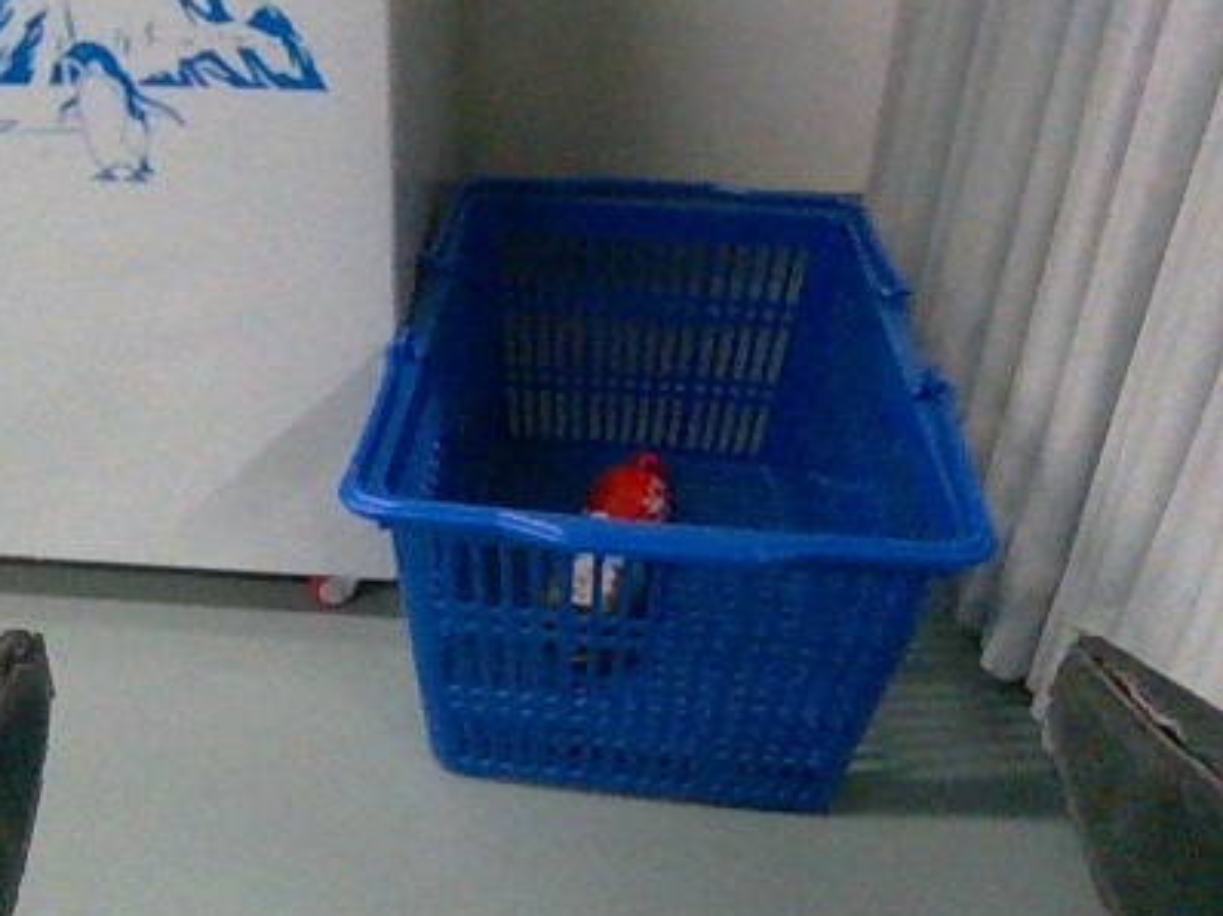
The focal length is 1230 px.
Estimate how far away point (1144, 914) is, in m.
0.09
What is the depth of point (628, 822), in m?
0.77
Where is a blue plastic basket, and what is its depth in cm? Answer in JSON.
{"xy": [640, 650], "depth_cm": 71.1}
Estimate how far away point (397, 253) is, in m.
0.75
